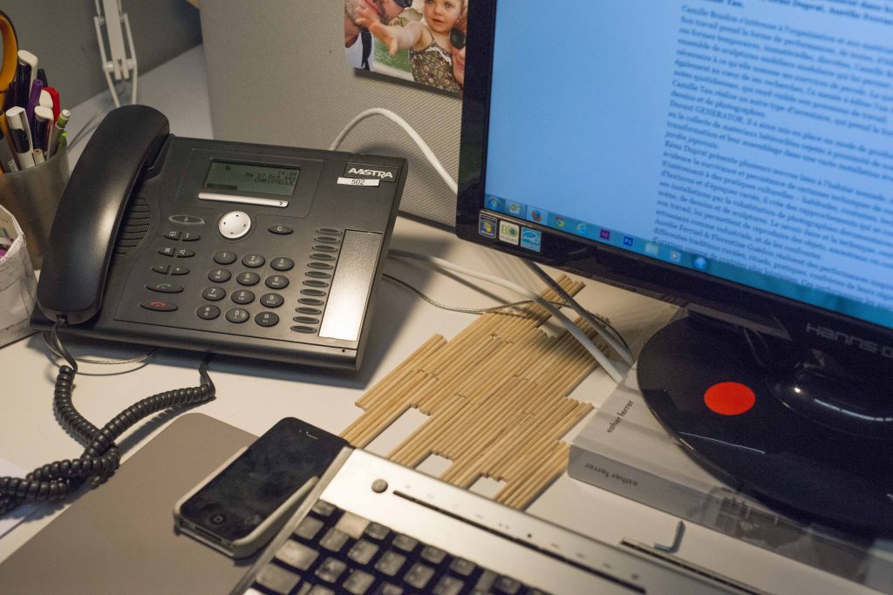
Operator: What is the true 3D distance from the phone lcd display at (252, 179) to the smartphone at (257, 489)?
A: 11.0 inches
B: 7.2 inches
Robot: A
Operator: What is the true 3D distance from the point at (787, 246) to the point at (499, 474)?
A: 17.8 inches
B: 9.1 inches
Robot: B
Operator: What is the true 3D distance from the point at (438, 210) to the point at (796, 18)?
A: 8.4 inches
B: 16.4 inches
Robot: B
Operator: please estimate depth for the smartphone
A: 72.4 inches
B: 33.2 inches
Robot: B
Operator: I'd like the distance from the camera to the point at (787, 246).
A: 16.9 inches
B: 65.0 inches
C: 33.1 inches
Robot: C
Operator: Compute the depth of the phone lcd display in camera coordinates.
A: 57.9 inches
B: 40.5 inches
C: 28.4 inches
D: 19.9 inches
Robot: B
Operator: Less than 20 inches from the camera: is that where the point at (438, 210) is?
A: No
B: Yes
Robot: A
